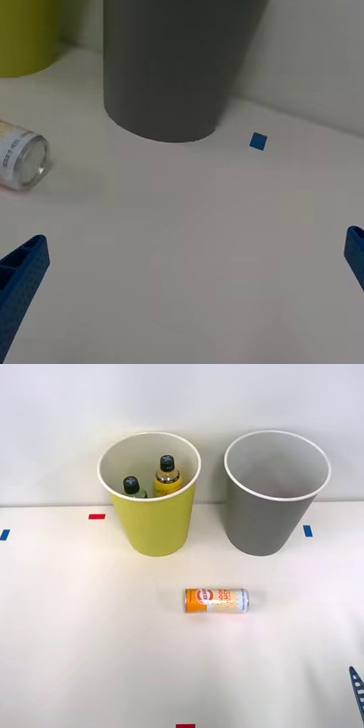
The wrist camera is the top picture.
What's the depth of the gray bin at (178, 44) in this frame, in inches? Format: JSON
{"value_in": 15.3}
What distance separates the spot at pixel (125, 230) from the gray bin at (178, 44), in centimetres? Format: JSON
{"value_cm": 18.6}
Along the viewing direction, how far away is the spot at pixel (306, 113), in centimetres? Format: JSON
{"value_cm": 59.9}
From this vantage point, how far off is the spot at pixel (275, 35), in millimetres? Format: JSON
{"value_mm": 537}
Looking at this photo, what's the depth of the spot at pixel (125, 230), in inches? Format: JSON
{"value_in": 14.4}
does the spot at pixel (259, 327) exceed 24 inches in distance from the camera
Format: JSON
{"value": false}
